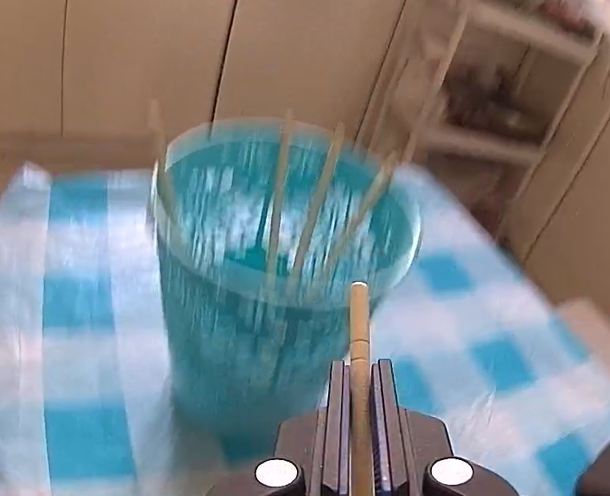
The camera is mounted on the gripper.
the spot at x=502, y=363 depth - 393 mm
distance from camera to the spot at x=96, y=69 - 976 mm
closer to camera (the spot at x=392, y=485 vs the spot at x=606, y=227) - The spot at x=392, y=485
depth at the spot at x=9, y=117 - 1002 mm
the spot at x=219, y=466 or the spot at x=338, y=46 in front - The spot at x=219, y=466
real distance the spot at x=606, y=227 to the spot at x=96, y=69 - 1152 mm
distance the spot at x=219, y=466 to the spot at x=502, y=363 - 254 mm
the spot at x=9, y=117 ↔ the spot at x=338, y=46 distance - 801 mm
